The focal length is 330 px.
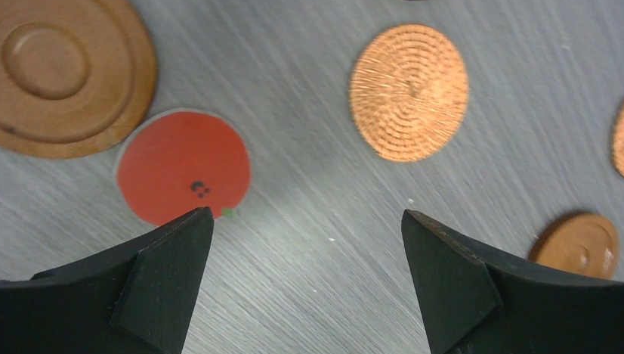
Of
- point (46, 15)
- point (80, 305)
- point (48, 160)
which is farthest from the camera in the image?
point (48, 160)

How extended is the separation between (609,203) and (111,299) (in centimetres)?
43.7

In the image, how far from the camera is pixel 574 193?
31.7 cm

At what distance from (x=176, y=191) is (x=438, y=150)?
20.3cm

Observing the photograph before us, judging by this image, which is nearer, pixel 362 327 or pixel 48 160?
pixel 48 160

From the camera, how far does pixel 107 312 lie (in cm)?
7.4

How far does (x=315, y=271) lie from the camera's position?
260mm

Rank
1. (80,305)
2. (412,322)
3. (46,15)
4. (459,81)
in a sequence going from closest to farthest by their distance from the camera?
(80,305), (46,15), (459,81), (412,322)

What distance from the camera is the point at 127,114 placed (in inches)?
7.60

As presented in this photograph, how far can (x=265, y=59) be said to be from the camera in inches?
8.51

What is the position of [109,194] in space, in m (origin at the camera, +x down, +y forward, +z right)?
(0.012, 0.209, -0.131)

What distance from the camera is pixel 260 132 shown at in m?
0.226

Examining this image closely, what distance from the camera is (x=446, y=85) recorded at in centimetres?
24.8

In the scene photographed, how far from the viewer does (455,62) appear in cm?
24.6

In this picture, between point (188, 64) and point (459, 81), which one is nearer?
point (188, 64)

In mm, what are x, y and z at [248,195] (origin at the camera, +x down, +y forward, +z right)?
(13, 233, -45)

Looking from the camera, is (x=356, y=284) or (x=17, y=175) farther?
(x=356, y=284)

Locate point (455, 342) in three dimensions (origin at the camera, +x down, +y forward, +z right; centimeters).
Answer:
(4.9, 9.6, 4.2)

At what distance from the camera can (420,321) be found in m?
0.299

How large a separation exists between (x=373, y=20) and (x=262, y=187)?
0.466ft

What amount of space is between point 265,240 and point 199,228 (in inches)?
4.50

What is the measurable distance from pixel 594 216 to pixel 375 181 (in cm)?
23.9

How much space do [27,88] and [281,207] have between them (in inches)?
6.53
